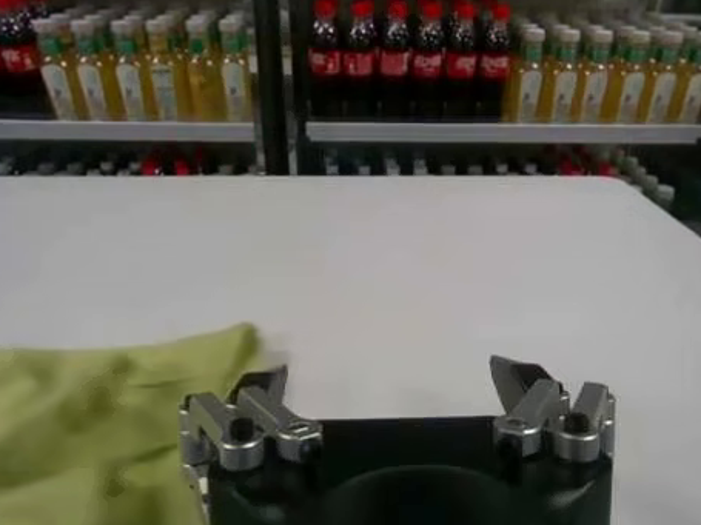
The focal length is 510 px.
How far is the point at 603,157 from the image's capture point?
4.241 feet

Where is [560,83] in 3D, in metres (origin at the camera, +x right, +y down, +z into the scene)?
(0.441, -0.376, 1.047)

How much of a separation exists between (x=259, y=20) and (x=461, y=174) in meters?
0.620

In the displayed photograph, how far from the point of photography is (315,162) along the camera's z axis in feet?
3.705

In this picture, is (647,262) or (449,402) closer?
(449,402)

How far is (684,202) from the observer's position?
47.18 inches

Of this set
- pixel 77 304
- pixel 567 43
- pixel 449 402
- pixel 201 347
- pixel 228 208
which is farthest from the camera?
pixel 567 43

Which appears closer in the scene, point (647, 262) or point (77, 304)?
point (77, 304)

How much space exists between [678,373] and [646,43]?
0.931m

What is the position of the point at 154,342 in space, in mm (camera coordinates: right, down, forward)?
(-138, 57, 370)

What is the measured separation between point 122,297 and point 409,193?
0.326 m

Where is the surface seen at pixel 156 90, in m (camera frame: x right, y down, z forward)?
(-0.400, -0.356, 1.076)

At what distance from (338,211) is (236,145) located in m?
0.846

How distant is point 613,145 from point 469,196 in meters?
0.956

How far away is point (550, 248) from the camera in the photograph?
0.487 meters

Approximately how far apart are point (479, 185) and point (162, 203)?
0.369m

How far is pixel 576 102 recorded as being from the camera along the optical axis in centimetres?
107.0

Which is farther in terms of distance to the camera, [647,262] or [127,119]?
[127,119]

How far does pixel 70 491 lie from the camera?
0.261 metres

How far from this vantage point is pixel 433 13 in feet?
3.333

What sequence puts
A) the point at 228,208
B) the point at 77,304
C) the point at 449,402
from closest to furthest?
the point at 449,402 → the point at 77,304 → the point at 228,208

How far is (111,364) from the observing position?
347 mm

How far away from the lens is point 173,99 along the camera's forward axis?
108.2 cm
